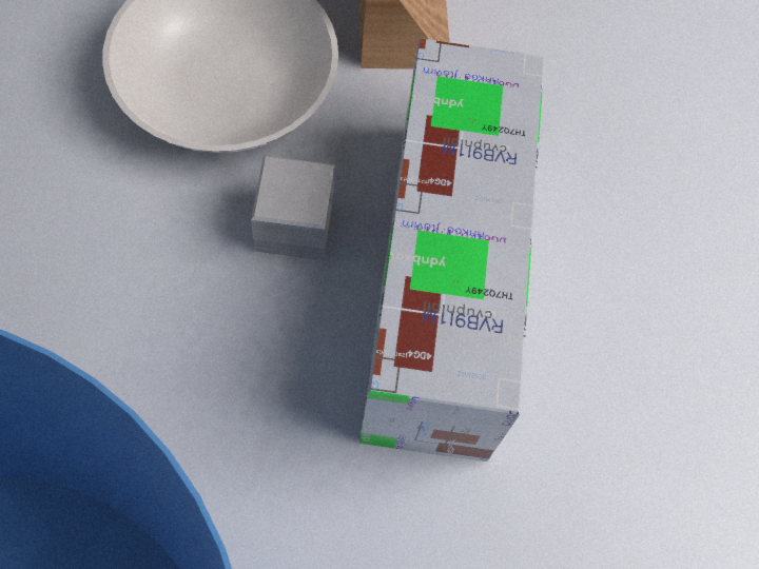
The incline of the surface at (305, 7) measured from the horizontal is 62 deg.
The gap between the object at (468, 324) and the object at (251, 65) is 3.7 cm.
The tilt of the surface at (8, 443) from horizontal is 81 deg.
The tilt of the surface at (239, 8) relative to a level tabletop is 41 deg.
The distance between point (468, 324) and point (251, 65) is 20.3 cm.
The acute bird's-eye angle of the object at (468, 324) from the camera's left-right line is 83 deg.
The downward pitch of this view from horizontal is 65 deg.
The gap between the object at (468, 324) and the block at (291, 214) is 2.9 cm.
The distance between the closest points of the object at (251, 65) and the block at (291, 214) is 0.9 cm.
